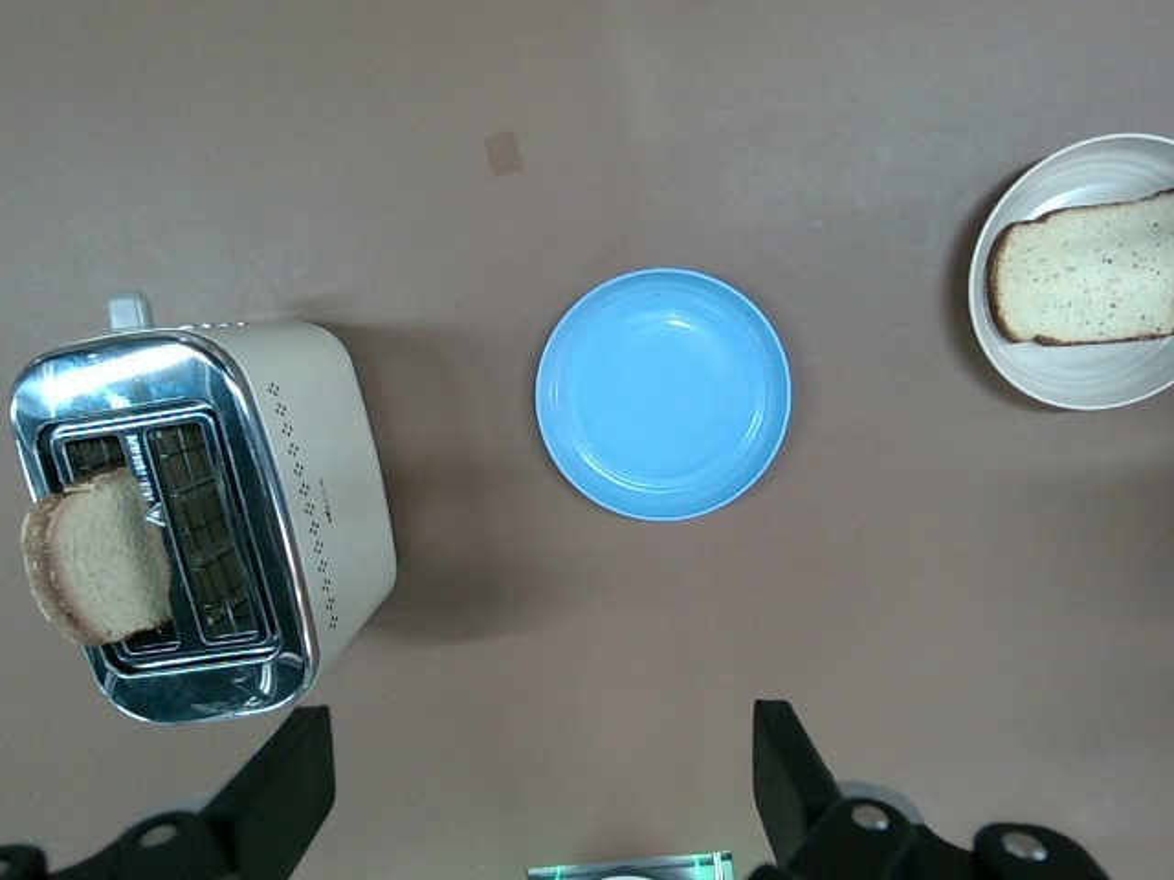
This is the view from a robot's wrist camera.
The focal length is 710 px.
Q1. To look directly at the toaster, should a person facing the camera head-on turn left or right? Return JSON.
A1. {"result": "right"}

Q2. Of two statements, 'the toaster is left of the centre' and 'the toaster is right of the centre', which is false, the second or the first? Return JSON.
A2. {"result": "the second"}

